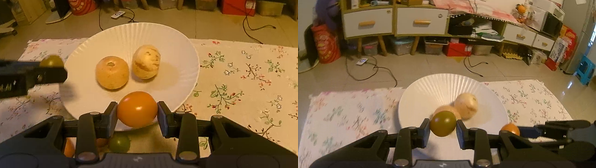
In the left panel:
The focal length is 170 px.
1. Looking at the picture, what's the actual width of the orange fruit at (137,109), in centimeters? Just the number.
3.2
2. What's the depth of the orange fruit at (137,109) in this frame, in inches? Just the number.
5.1
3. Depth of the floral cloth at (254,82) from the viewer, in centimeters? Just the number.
21.9
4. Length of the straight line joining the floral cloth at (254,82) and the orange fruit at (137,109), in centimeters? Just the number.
20.1
